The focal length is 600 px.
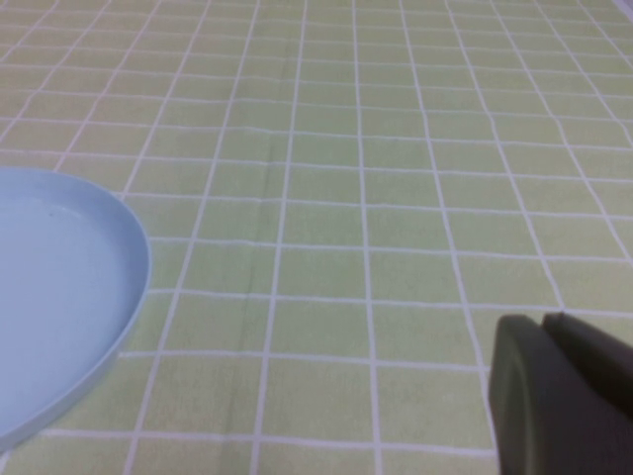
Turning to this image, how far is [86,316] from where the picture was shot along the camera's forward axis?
29.3cm

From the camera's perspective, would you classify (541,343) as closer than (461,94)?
Yes

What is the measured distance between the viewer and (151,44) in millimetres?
543

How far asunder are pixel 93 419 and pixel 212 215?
5.66 inches

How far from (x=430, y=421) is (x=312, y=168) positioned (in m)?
0.198

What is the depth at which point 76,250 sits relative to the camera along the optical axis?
1.073 ft

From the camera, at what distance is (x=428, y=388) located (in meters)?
0.272

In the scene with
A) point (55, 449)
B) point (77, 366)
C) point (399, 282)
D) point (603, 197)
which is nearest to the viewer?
point (55, 449)

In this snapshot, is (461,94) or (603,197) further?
(461,94)

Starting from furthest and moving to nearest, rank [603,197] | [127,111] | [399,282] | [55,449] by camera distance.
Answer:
[127,111] → [603,197] → [399,282] → [55,449]

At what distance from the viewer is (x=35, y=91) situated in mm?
465

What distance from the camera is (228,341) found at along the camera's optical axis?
0.287m

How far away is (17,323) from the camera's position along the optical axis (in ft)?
0.945

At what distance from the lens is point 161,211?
0.360 metres

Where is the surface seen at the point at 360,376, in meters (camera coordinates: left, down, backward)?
(-0.021, 0.058, -0.275)

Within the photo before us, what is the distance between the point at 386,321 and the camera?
301mm

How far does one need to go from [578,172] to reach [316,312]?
0.734 ft

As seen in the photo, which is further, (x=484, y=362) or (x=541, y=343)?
(x=484, y=362)

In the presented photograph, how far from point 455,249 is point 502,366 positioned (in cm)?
23.6

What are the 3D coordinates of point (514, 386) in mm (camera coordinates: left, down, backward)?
(-35, 24, -105)

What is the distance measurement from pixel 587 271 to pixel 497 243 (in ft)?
0.163

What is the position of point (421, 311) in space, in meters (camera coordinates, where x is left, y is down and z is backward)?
(-0.055, 0.031, -0.307)

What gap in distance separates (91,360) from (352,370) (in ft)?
0.389
